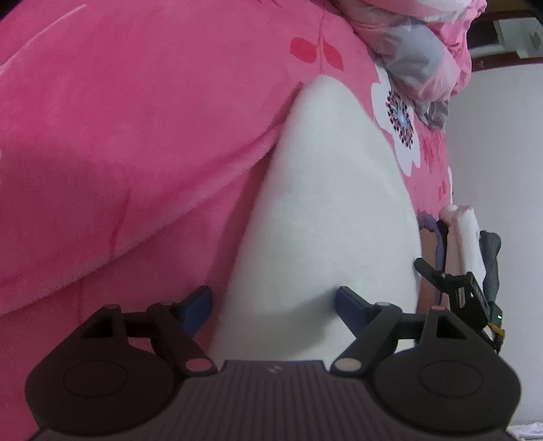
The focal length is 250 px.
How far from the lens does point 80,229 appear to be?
0.362ft

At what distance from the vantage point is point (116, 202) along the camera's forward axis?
0.125 meters

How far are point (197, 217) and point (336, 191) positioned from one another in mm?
97

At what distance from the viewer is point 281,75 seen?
22.2 cm

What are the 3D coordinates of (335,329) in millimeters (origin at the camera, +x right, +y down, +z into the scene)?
(39, 64, 152)

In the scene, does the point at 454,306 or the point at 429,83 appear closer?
the point at 454,306

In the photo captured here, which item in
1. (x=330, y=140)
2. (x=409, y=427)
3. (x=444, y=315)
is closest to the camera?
(x=409, y=427)

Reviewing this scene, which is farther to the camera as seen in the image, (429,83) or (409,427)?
(429,83)

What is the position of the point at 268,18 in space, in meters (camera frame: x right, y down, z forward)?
(-0.006, -0.247, 0.217)

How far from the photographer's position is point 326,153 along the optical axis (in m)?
0.185

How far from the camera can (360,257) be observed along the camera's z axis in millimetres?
175

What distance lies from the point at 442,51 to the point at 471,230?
381 millimetres

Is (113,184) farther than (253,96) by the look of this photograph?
No

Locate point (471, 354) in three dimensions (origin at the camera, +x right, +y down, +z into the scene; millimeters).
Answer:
(60, 37, 52)

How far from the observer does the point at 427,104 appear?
19.74 inches

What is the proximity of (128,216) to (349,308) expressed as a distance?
134 mm

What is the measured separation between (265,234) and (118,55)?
0.165 m

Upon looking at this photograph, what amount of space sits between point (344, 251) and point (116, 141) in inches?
6.44

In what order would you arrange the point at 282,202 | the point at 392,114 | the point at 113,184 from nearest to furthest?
the point at 113,184 < the point at 282,202 < the point at 392,114

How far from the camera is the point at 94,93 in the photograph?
113mm

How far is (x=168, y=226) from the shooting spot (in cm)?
14.8

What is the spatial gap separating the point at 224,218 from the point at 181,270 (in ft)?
0.156

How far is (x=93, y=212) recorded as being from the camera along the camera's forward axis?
0.381ft
